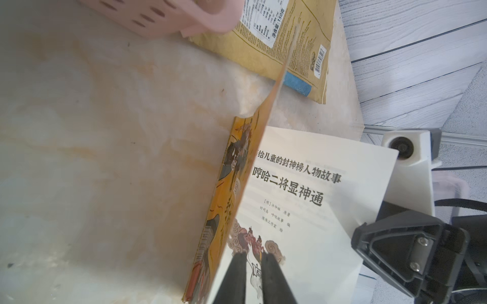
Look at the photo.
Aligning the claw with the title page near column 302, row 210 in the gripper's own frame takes 2.0 in to the right and 0.9 in down.
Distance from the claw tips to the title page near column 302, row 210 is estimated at 3.1 in.
